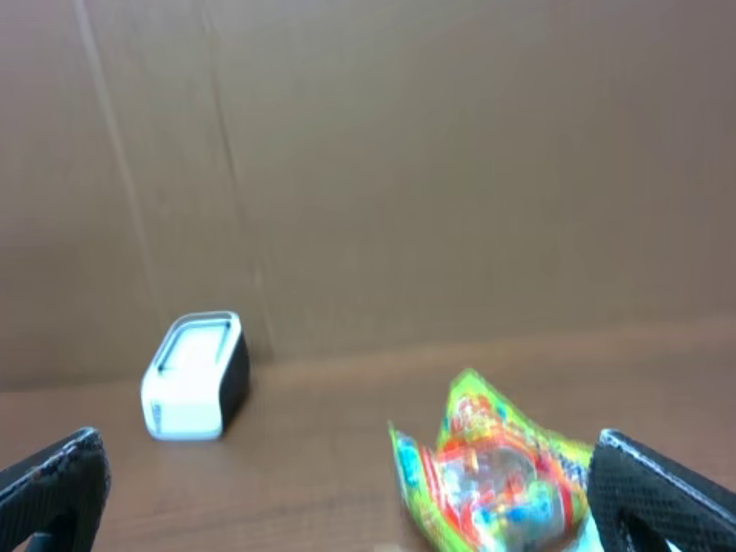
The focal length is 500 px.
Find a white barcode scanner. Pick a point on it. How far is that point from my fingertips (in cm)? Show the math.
Where the fingertips would meet: pixel (344, 456), depth ≈ 9.5 cm
White barcode scanner: pixel (198, 374), depth ≈ 52.1 cm
Ahead = object depth - fingertip depth = 52.1 - 9.5 = 42.6 cm
Right of the fingertips ≈ -15.3 cm
Down from the fingertips ≈ 7.1 cm
Distance = sqrt(ahead^2 + right^2 + down^2) = sqrt(42.6^2 + (-15.3)^2 + 7.1^2) = 45.8 cm
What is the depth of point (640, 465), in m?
0.08
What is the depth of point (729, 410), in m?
0.42
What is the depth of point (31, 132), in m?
0.62
